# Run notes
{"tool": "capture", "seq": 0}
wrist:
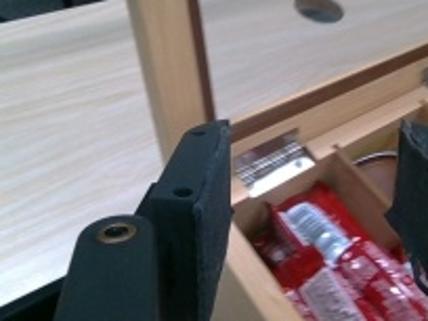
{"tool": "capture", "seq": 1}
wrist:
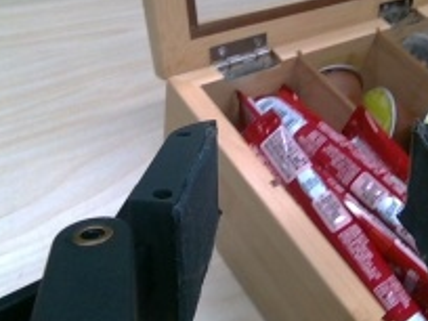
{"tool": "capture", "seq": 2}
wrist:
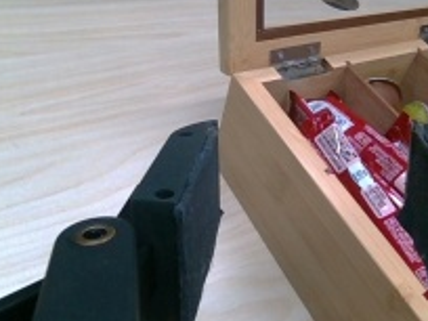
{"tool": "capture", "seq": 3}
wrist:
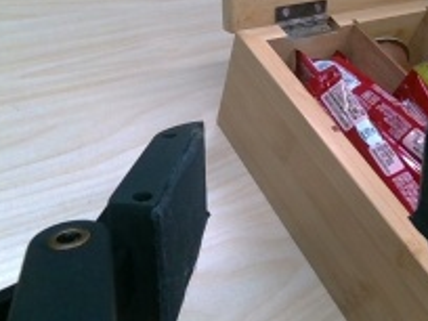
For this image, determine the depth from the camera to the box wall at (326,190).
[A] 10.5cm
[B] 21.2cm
B
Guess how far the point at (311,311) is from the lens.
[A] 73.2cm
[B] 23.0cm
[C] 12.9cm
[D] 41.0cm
B
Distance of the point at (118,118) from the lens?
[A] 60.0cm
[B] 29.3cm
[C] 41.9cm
B
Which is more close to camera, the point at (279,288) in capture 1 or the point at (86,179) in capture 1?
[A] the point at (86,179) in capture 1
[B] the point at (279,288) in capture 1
B
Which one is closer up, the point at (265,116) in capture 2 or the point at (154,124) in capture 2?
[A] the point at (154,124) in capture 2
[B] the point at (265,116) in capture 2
B
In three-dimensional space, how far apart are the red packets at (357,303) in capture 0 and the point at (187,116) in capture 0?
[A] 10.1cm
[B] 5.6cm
A
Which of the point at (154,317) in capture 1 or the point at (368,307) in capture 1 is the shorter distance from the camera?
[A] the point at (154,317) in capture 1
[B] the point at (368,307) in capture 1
A
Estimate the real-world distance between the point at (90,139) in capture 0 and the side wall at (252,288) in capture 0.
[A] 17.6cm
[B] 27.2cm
A
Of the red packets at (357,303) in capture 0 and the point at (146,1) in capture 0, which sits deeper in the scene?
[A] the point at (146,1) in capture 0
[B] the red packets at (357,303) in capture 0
B
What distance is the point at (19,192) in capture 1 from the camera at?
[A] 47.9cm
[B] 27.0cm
B
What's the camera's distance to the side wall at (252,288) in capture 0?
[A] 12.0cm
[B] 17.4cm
B
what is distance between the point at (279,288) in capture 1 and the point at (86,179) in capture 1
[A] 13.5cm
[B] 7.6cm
A
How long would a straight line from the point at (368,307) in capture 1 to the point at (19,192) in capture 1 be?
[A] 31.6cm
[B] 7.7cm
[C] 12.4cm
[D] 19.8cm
D
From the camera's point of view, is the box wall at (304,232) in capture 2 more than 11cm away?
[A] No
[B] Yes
B
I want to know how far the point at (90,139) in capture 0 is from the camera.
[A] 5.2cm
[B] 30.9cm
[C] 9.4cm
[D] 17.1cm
B
